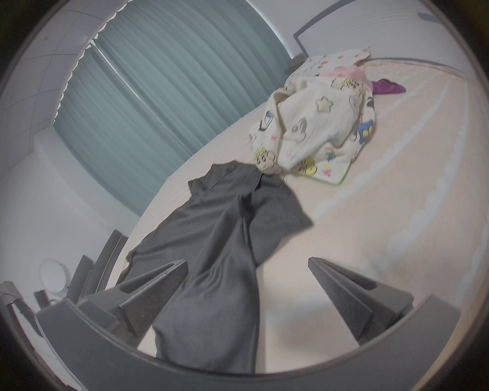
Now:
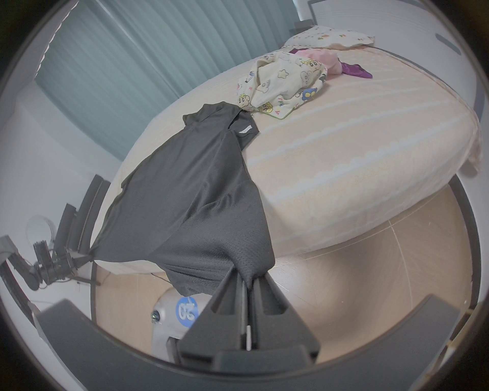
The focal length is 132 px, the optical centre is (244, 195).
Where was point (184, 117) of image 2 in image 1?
[190, 183]
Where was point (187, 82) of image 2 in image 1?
[198, 139]
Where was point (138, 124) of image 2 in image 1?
[156, 182]
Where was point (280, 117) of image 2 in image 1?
[335, 182]
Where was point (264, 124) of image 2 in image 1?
[310, 198]
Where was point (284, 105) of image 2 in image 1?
[336, 157]
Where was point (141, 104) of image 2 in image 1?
[157, 163]
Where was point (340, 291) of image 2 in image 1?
out of view
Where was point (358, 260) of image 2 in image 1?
out of view
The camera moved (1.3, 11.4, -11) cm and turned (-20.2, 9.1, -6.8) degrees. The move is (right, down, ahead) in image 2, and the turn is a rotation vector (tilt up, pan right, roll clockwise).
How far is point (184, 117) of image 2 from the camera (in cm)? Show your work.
Same point in image 1: (190, 183)
Lens distortion: too large to triangulate
Depth ≈ 45.0 cm
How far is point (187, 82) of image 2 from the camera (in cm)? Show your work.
Same point in image 1: (198, 139)
Lens distortion: too large to triangulate
Depth ≈ 116.2 cm
